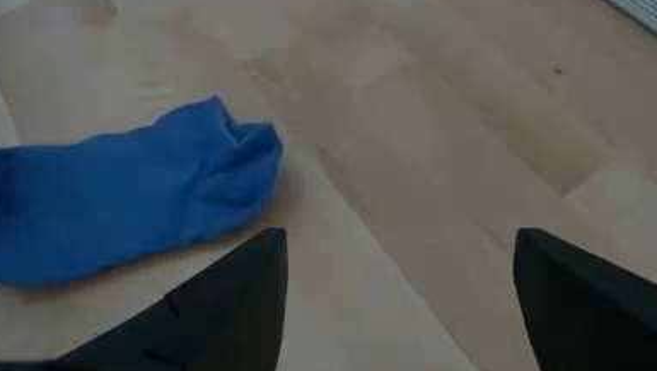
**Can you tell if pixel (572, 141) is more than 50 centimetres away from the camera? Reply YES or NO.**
NO

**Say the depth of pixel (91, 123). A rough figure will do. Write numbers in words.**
Thirty-two centimetres

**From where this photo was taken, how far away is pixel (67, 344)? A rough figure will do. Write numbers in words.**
Twenty-six centimetres

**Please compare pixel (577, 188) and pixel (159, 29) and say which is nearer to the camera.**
Pixel (577, 188)

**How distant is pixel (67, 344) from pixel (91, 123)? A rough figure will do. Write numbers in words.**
Thirteen centimetres

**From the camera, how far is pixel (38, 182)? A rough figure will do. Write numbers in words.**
Twenty-nine centimetres

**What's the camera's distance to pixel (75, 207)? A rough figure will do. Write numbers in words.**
Twenty-nine centimetres

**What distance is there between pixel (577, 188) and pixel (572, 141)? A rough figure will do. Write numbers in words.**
Three centimetres

